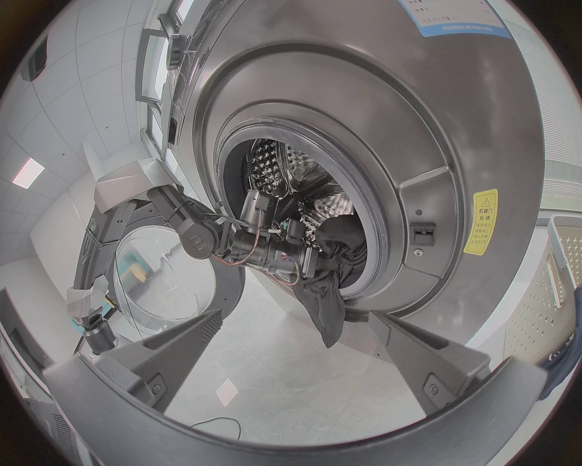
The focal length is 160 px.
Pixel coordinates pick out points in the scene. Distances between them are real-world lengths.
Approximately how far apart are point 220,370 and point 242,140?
81.9 cm

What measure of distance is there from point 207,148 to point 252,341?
2.357 feet

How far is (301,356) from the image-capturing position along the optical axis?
46.6 cm

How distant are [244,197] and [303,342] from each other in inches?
21.07

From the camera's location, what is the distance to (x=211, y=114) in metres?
0.175

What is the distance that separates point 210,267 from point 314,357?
44.7 cm

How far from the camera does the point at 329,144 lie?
0.389 ft

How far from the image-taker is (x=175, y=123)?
232 millimetres

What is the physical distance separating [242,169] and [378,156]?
0.849ft

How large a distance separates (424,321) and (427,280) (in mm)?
88

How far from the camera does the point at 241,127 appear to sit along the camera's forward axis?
0.526 ft

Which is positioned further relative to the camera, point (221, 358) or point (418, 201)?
point (221, 358)

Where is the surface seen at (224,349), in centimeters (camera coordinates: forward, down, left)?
(60.0, 54.8, 31.5)

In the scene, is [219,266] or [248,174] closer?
[248,174]

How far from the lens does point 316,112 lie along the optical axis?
0.108 m

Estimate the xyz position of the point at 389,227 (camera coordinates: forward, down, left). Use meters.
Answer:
(0.131, -0.004, -0.090)

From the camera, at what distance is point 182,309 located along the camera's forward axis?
36.2 centimetres

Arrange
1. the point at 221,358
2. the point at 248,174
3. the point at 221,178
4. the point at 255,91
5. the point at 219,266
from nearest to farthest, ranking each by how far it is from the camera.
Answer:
the point at 255,91
the point at 221,178
the point at 248,174
the point at 219,266
the point at 221,358

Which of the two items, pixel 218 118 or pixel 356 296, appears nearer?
pixel 218 118

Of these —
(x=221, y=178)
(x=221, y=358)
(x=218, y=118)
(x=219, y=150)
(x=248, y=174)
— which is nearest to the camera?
(x=218, y=118)

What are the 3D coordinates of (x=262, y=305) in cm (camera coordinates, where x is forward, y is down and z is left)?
(75.8, 37.5, 15.1)

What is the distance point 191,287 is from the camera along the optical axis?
0.356 meters

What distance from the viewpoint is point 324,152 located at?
0.123 meters
